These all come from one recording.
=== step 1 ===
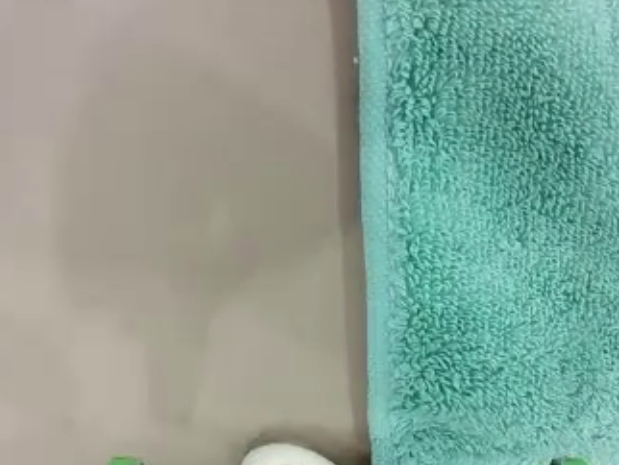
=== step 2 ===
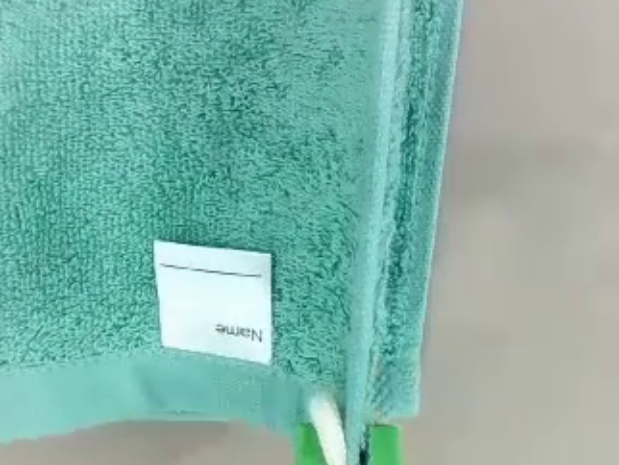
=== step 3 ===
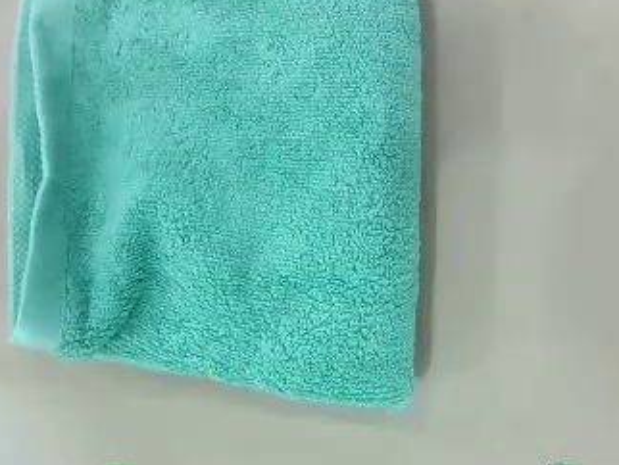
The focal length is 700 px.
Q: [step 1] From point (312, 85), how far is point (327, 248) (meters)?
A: 0.03 m.
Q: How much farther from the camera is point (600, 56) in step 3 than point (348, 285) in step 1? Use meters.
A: 0.07 m.
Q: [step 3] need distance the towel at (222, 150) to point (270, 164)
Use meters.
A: 0.02 m.
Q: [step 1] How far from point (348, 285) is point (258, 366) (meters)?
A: 0.03 m.
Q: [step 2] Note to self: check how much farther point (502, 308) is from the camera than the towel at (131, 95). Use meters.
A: 0.03 m.
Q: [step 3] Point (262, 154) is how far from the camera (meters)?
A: 0.27 m.
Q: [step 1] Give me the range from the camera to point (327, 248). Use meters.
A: 0.15 m.
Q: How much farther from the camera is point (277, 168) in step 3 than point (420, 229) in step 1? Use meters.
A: 0.12 m.
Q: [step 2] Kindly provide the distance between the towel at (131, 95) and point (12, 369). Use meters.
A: 0.08 m.
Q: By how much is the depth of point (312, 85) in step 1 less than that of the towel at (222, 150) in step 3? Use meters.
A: 0.14 m.
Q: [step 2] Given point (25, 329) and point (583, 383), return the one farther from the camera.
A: Point (583, 383).
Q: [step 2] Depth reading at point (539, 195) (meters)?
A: 0.20 m.
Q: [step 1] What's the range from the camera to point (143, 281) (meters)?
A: 0.15 m.
